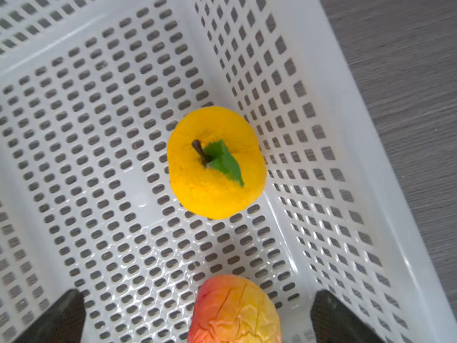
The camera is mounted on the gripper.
1. Need the left-right offset of the orange-yellow peach @ (235, 323) wrt the fingertips.
18mm right
2. Along the tool's pointing axis, how far past the tip is the orange-yellow peach @ (235, 323)?
1. 69mm 2. 39mm 3. 12mm 4. 22mm
2. 39mm
3. To center the gripper's aim on the orange-yellow peach @ (235, 323), which vertical direction in the camera picture?
1. down 2. up
1. down
